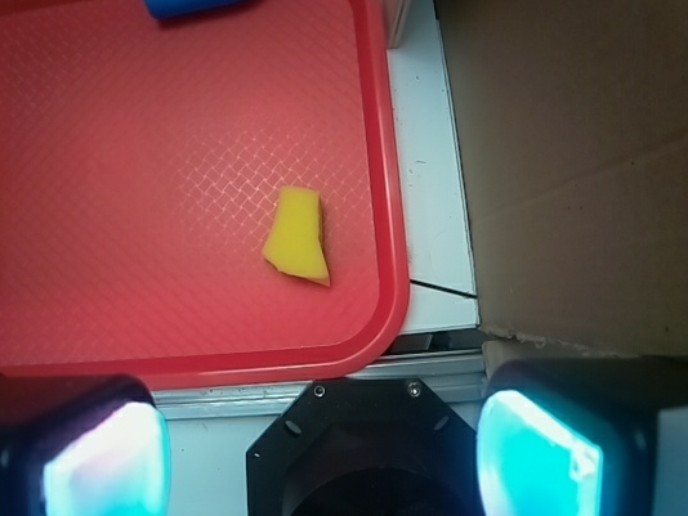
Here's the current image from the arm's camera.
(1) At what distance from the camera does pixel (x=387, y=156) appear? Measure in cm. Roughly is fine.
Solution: roughly 30 cm
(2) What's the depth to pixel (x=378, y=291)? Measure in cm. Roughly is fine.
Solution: roughly 31 cm
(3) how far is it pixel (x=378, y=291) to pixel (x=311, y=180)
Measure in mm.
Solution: roughly 94 mm
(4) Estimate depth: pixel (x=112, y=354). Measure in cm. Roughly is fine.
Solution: roughly 29 cm
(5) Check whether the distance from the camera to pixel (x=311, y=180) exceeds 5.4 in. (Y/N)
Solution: Y
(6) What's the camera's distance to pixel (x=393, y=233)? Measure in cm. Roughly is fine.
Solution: roughly 30 cm
